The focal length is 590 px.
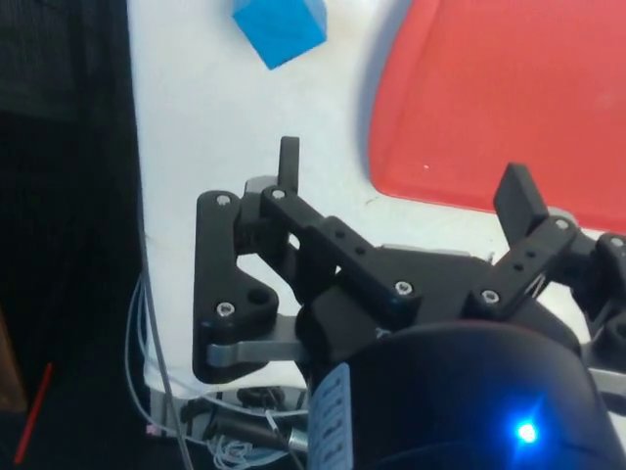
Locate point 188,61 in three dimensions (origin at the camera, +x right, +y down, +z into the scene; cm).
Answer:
(-10.4, -15.2, 49.3)

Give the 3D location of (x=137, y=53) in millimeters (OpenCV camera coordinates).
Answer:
(-145, -157, 490)

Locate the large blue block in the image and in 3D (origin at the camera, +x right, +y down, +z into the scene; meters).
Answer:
(280, 29), at (-0.024, -0.151, 0.419)

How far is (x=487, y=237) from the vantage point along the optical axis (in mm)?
632

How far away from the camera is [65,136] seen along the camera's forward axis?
1.282 meters

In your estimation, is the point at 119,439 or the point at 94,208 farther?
the point at 94,208

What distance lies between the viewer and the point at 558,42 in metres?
0.473

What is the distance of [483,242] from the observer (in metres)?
0.638

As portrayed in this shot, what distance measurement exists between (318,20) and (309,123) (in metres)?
0.123

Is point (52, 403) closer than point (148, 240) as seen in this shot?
No

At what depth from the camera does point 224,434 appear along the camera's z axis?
0.881m

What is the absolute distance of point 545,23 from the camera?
461 millimetres

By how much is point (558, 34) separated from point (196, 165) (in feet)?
1.091

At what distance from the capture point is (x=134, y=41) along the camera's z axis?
48.3cm

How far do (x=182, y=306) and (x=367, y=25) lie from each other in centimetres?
41.6

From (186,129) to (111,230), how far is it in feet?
2.728

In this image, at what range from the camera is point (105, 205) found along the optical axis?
1.327 meters

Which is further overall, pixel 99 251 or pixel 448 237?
pixel 99 251
